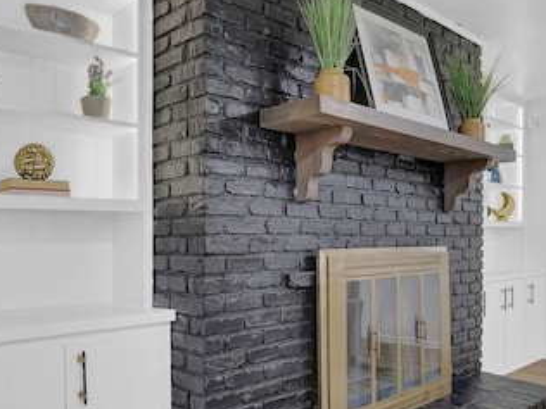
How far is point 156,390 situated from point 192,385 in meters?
0.15

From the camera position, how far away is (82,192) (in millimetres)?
2386

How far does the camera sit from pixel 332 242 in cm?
271

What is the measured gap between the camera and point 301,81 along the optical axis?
8.61 ft

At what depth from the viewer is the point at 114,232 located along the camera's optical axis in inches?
98.0

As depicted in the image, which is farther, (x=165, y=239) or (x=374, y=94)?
(x=374, y=94)

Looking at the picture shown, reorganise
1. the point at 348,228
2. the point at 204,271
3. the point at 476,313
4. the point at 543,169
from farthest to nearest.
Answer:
the point at 543,169 → the point at 476,313 → the point at 348,228 → the point at 204,271

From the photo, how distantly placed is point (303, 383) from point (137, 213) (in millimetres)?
1055

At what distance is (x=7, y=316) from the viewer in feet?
6.34

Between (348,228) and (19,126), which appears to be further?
(348,228)

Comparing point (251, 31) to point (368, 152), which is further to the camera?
point (368, 152)

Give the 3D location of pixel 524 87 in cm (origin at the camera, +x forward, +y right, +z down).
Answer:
(529, 205, -97)

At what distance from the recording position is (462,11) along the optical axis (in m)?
3.57

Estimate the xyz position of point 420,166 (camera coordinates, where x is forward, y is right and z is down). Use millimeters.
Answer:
(3415, 808, -204)

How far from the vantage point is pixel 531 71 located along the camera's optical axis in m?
4.83

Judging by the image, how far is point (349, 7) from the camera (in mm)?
2503

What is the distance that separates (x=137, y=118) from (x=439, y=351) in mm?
2090

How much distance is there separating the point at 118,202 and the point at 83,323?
1.79ft

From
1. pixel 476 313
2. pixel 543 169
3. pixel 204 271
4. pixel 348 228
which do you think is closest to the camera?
pixel 204 271

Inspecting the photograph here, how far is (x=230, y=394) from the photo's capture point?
2.19 metres

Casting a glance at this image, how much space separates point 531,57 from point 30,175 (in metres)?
3.76

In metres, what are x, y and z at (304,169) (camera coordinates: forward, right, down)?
(2.47, 0.12, -0.14)

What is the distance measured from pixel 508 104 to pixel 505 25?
1.93 m
